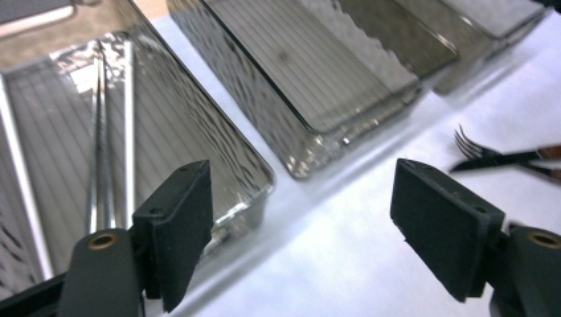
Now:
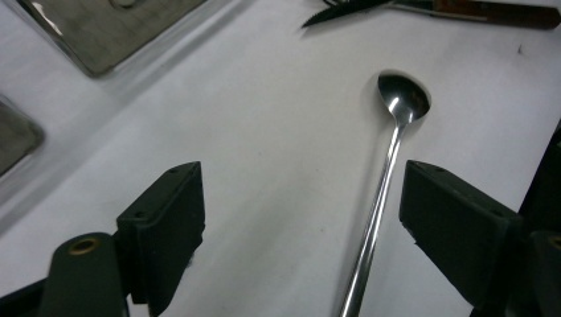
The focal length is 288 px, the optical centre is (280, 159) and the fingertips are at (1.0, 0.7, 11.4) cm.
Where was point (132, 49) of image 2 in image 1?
[326, 164]
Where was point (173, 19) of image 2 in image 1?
[355, 147]
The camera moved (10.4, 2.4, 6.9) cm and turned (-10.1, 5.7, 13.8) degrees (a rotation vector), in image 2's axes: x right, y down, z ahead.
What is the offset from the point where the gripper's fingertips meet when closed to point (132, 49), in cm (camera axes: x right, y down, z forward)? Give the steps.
Match in image 1: (326, 164)
Lens distortion: small
Corrected for the turn = (326, 164) rotated by (10.1, -5.7, -13.8) degrees = (291, 106)
Shift in x = 291 - 132 = 159 px
Pixels from centre = 291 - 280 = 11 px
Depth = (focal length · move right - pixels from centre · move ahead) / shift = (288 · 10.4 - 11 · 6.9) / 159 = (2995.2 - 75.9) / 159 = 2919.3 / 159 = 18.4 cm
Right of the camera = (x - centre x) · depth / focal length = (132 - 280) · 18.4 / 288 = -9.5 cm
Down from the camera = (y - centre y) · depth / focal length = (49 - 159) · 18.4 / 288 = -7.0 cm
From the fingertips = (right, down, depth) - fingertips = (-9.5, -7.0, 18.4) - (1.0, 0.7, 11.4) = (-10.5, -7.7, 7.0) cm
Between the fingers? no
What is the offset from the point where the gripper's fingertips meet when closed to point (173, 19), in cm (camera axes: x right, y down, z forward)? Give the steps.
Match in image 1: (355, 147)
Lens distortion: small
Corrected for the turn = (355, 147) rotated by (10.1, -5.7, -13.8) degrees = (316, 82)
Shift in x = 316 - 173 = 143 px
Pixels from centre = 316 - 280 = 36 px
Depth = (focal length · move right - pixels from centre · move ahead) / shift = (288 · 10.4 - 36 · 6.9) / 143 = (2995.2 - 248.4) / 143 = 2746.8 / 143 = 19.2 cm
Right of the camera = (x - centre x) · depth / focal length = (173 - 280) · 19.2 / 288 = -7.1 cm
Down from the camera = (y - centre y) · depth / focal length = (19 - 159) · 19.2 / 288 = -9.3 cm
From the fingertips = (right, down, depth) - fingertips = (-7.1, -9.3, 19.2) - (1.0, 0.7, 11.4) = (-8.1, -10.0, 7.8) cm
Between the fingers? no
